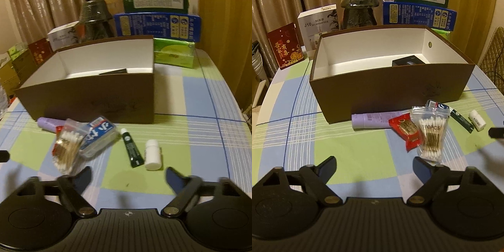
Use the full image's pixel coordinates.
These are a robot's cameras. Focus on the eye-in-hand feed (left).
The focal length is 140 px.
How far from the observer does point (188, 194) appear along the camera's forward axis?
0.221ft

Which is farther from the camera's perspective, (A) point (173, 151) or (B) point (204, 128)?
(B) point (204, 128)

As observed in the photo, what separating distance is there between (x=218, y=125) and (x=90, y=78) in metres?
0.278

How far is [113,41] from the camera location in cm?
39.2

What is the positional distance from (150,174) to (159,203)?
0.170 feet

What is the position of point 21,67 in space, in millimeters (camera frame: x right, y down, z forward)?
(-905, -518, 941)

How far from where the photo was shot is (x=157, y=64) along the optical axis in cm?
46.8

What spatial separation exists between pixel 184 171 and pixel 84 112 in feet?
0.754

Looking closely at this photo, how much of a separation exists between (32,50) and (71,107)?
46.4 cm

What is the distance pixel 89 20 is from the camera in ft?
1.235

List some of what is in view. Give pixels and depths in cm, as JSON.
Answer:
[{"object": "blue-and-white flat packet", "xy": [100, 137], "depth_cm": 25.7}, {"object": "small white plastic bottle", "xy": [153, 155], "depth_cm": 22.3}, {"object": "slim dark green tube", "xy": [132, 149], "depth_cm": 25.3}]

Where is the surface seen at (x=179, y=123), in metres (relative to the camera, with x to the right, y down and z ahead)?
(0.113, -0.005, 0.289)

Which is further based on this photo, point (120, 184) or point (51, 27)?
point (51, 27)

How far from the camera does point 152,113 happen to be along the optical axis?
0.274 meters

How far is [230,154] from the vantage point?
22.2cm

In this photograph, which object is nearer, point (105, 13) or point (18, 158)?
point (18, 158)

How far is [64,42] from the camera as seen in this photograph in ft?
1.551

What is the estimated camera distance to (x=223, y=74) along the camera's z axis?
0.615 meters
